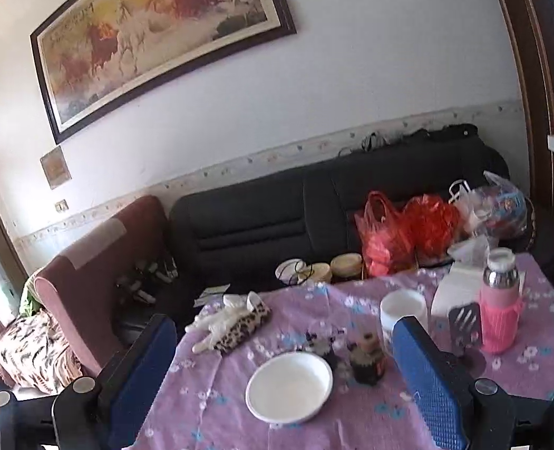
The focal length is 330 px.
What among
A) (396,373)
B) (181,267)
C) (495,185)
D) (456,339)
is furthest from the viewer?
(181,267)

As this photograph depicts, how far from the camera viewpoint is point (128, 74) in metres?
1.762

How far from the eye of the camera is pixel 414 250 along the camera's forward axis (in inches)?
49.49

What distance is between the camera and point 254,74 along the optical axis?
166.9cm

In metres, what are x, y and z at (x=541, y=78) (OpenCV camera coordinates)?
(1.293, -0.730, 1.068)

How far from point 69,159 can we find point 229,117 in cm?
138.8

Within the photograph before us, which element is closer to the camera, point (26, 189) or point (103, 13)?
point (103, 13)

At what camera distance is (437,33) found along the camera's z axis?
137.8 centimetres

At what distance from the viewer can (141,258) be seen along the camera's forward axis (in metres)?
1.741

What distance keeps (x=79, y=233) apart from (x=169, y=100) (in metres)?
1.404

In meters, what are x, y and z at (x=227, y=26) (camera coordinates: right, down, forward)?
(-0.279, -1.115, 1.555)

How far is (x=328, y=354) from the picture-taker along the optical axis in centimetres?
55.8

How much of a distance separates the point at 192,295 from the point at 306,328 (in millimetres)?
1119

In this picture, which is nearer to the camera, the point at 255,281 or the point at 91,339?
the point at 91,339

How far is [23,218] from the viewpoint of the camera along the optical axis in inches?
98.14

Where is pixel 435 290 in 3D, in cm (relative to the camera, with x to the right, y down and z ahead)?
(36.1, 14.9, 66.4)

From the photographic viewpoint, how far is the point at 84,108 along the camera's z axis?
6.261 ft

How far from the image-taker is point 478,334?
17.25 inches

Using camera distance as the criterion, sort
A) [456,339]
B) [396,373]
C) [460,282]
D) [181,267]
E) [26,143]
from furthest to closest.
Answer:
[26,143], [181,267], [460,282], [396,373], [456,339]

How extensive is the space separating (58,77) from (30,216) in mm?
1391

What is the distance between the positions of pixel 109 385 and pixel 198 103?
1927 mm

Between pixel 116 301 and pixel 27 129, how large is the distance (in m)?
1.884

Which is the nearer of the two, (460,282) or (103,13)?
(460,282)
